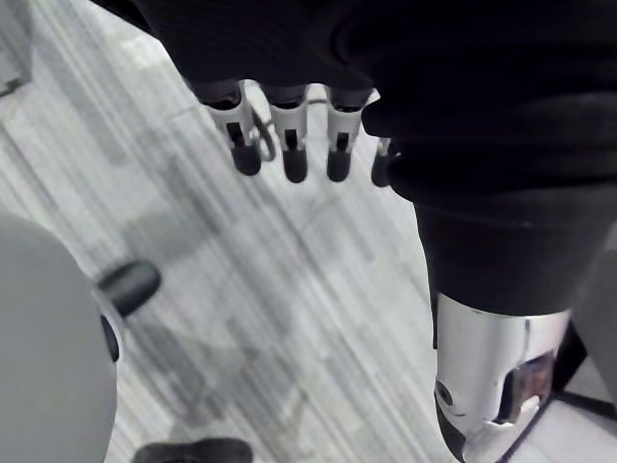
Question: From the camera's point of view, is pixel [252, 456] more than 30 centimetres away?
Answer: yep

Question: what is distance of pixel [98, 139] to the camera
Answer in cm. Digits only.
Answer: 55.5

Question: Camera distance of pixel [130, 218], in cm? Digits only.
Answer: 55.9

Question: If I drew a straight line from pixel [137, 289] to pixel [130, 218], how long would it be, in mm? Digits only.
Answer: 127

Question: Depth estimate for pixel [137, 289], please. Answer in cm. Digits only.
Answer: 53.0

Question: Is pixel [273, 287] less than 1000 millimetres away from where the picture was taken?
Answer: yep

